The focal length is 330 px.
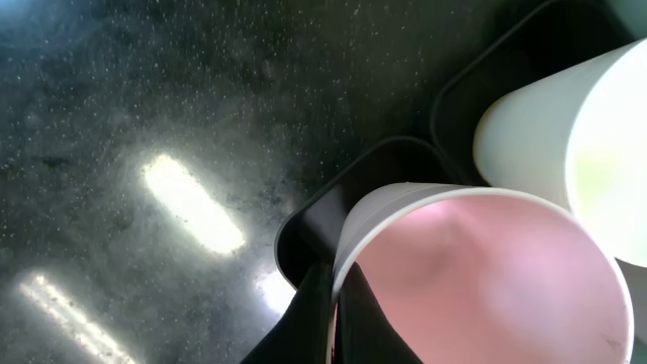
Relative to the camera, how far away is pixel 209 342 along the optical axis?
0.193m

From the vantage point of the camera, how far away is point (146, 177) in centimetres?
17.9

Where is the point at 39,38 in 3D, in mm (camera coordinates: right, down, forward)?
(-142, -74, 167)

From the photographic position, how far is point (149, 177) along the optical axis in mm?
179

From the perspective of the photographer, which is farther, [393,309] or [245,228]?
[245,228]

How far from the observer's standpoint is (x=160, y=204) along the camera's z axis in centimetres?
18.1

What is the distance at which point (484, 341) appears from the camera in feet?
0.364

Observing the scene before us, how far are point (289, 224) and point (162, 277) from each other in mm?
80

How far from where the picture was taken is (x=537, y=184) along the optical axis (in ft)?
0.392

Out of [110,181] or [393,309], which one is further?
[110,181]

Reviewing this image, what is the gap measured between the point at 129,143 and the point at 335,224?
0.121 meters

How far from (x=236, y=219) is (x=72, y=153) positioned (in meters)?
0.095

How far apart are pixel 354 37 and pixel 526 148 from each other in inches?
3.95

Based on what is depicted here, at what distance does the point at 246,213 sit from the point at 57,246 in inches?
4.23

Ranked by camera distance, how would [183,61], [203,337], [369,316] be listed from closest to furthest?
[369,316] → [183,61] → [203,337]

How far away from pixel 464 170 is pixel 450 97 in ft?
0.135

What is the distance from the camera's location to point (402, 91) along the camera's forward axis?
0.179 metres

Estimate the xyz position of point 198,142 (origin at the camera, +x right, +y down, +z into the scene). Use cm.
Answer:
(-6.4, -2.2, 17.7)

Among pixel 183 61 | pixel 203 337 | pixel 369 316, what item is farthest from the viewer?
pixel 203 337

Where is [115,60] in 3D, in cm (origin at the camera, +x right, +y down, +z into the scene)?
(-10.5, -6.4, 17.0)

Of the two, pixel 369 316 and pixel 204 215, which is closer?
pixel 369 316

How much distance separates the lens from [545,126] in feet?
0.375

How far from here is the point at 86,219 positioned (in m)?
0.181
